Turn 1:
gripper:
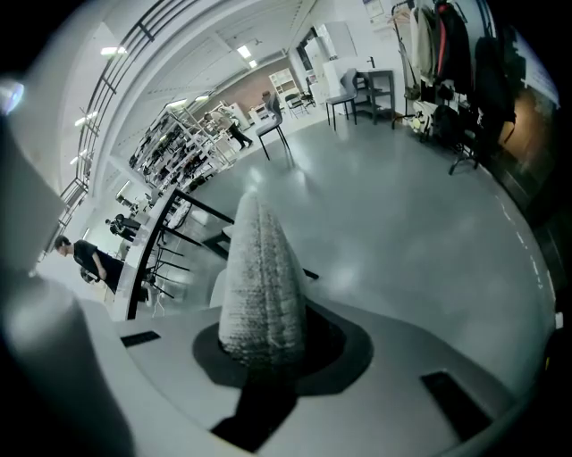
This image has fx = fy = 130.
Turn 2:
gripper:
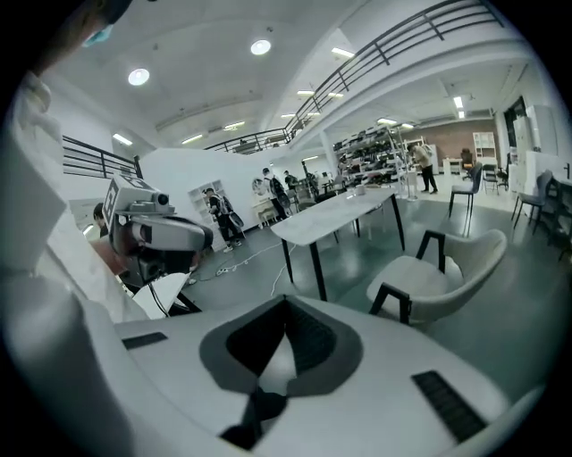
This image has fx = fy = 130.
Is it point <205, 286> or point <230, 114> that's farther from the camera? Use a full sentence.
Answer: In terms of distance to the camera, between point <205, 286> and point <230, 114> the larger belongs to point <230, 114>.
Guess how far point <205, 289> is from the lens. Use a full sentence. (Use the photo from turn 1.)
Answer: The distance between the lens and point <205, 289> is 111.6 cm.
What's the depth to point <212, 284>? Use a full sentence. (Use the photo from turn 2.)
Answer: Along the camera's viewing axis, point <212, 284> is 197.7 cm out.
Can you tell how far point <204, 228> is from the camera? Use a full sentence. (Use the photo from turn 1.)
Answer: The photo places point <204, 228> at a depth of 166.5 cm.
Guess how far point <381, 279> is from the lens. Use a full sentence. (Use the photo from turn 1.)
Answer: Point <381, 279> appears at a camera distance of 64.2 cm.
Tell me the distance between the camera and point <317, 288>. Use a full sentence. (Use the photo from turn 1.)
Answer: In camera coordinates, point <317, 288> has a depth of 76.7 cm.
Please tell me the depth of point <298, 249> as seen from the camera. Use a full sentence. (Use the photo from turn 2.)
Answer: Relative to the camera, point <298, 249> sits at a depth of 214.6 cm.
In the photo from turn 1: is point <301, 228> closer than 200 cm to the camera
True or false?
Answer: True.
